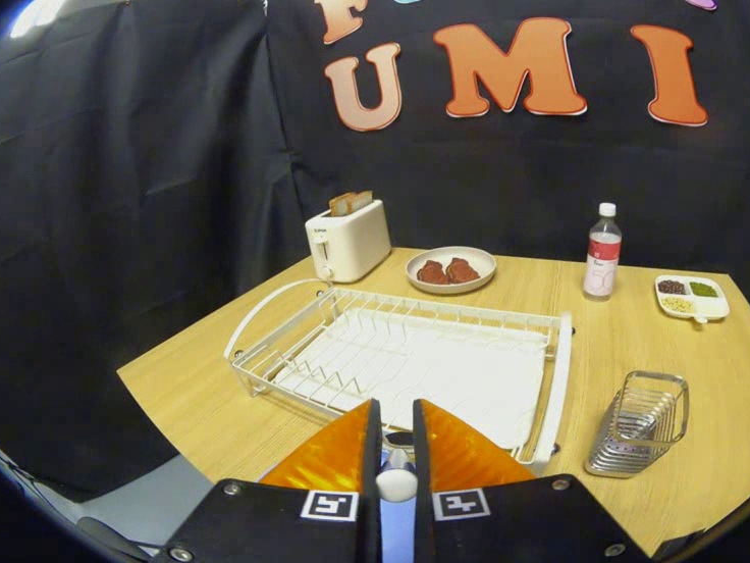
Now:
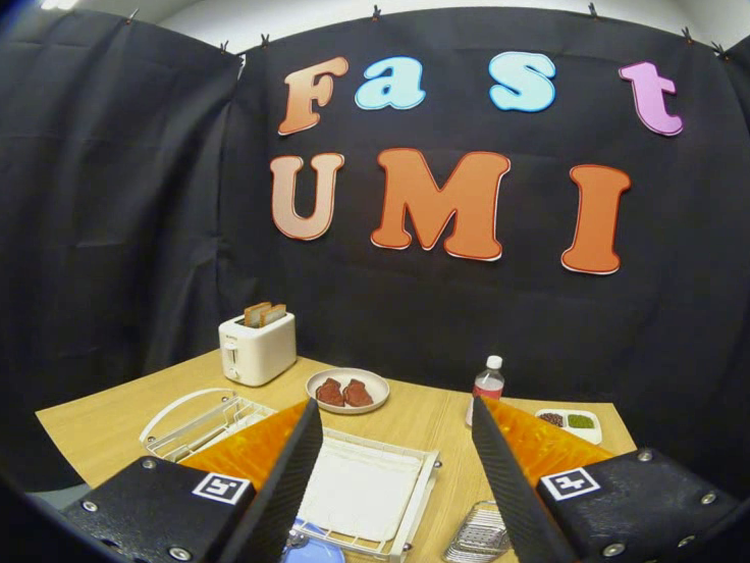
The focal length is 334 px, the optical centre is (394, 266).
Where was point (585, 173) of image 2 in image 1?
[646, 32]
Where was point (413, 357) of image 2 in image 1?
[516, 233]
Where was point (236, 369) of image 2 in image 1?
[330, 266]
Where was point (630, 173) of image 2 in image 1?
[688, 35]
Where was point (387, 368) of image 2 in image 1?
[488, 244]
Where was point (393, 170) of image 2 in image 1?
[453, 45]
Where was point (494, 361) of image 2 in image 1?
[607, 209]
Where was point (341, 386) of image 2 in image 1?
[443, 266]
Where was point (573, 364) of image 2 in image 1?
[679, 229]
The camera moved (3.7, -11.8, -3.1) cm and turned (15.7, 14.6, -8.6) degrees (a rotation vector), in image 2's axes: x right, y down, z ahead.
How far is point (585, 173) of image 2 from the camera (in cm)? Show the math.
Match in image 1: (646, 32)
Lens distortion: too large to triangulate
Depth ≈ 66.3 cm
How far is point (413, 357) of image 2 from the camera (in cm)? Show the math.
Match in image 1: (516, 233)
Lens distortion: too large to triangulate
Depth ≈ 86.6 cm
